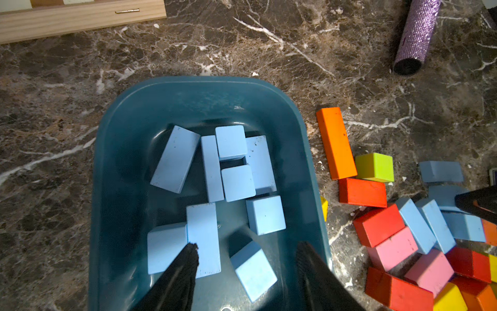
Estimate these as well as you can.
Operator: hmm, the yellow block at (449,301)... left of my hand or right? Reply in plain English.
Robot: In the photo, the yellow block at (449,301) is found to the right of the gripper.
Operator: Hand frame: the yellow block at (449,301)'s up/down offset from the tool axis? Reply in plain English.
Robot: For the arm to point straight at the yellow block at (449,301), its up/down shift in the gripper's own frame is 0.163 m down.
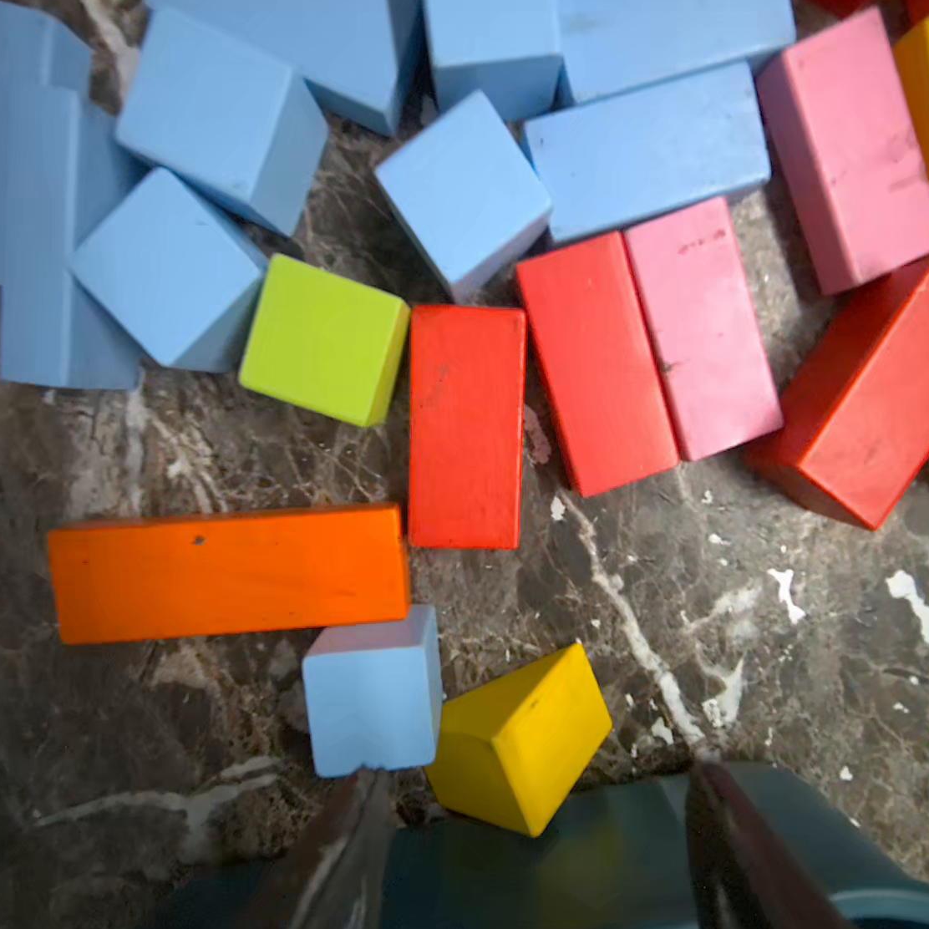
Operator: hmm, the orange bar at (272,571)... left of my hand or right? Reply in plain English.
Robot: In the photo, the orange bar at (272,571) is found to the left of the gripper.
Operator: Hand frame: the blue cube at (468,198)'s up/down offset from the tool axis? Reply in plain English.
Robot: For the arm to point straight at the blue cube at (468,198), its up/down shift in the gripper's own frame is 0.082 m up.
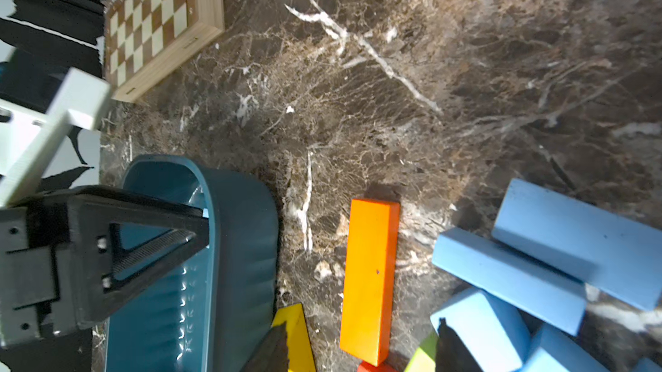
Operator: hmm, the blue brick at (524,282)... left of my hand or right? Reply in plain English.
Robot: In the photo, the blue brick at (524,282) is found to the right of the gripper.
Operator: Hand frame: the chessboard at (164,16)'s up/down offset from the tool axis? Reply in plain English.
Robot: For the arm to point straight at the chessboard at (164,16), its up/down shift in the gripper's own frame is 0.072 m up.
